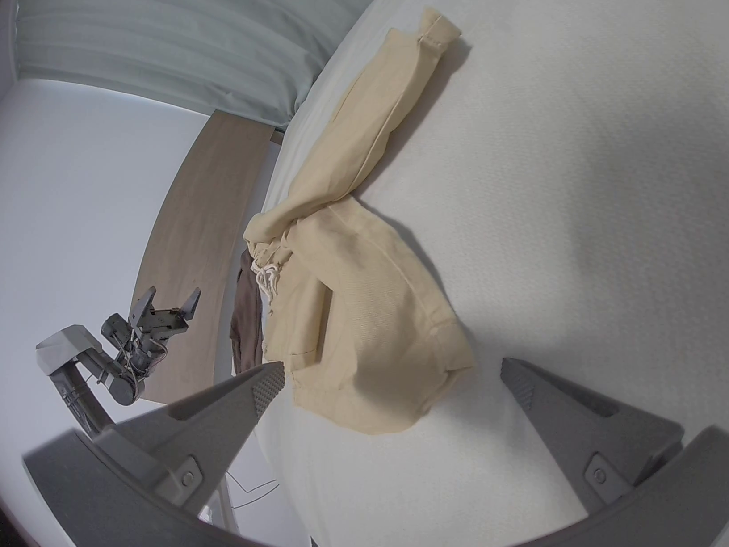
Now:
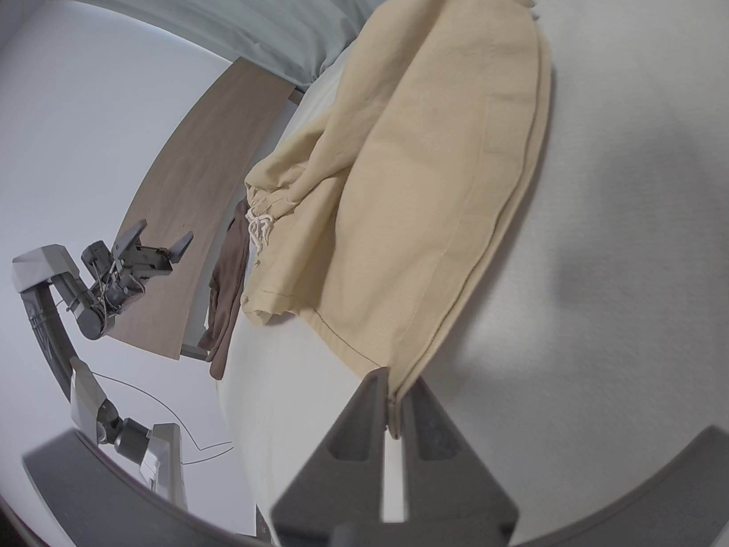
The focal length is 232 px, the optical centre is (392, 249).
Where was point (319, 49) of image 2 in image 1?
[289, 88]
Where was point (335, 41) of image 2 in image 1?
[302, 78]
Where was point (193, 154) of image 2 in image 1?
[190, 212]
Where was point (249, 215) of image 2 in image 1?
[254, 267]
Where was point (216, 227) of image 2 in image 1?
[226, 277]
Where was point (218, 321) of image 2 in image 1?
[244, 369]
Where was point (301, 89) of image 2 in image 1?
[281, 129]
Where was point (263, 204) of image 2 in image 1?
[265, 255]
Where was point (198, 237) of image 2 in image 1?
[209, 290]
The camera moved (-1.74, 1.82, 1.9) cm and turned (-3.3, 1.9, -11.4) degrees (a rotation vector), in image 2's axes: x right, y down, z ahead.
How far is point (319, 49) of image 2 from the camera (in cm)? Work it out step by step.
Match in image 1: (289, 88)
Lens distortion: too large to triangulate
Depth by eye ~ 93.8 cm
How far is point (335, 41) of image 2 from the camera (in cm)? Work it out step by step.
Match in image 1: (302, 78)
Lens distortion: too large to triangulate
Depth by eye ~ 88.9 cm
